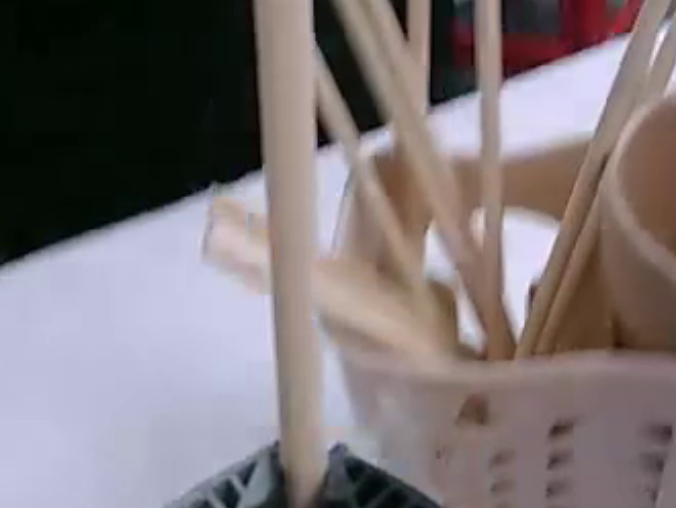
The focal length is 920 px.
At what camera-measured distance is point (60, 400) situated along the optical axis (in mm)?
421

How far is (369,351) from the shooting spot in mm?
226

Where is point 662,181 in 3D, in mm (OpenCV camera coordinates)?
(87, -19, 248)

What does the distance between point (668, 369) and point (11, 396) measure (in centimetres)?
31.5

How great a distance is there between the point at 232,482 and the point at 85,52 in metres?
0.594

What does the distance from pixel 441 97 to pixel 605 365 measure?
0.671m

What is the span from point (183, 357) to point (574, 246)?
230 mm

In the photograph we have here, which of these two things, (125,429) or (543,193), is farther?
(125,429)

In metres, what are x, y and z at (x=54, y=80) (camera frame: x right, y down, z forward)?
(-0.203, -0.123, 0.672)

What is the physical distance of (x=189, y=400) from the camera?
41.2cm

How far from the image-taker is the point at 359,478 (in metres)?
0.124

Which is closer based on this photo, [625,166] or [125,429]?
[625,166]

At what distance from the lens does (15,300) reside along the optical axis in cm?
46.2

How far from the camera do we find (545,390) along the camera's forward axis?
0.713 feet

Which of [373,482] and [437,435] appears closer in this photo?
[373,482]

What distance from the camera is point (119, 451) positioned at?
0.399 m

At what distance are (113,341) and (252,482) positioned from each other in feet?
1.096

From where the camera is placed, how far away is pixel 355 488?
4.79 inches

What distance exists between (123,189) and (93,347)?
34.1cm

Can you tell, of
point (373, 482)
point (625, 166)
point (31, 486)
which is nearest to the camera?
point (373, 482)

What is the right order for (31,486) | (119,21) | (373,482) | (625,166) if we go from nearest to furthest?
(373,482) < (625,166) < (31,486) < (119,21)

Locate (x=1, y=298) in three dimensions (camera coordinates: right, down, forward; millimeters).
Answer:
(-168, 22, 463)

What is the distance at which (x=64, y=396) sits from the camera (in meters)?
0.421
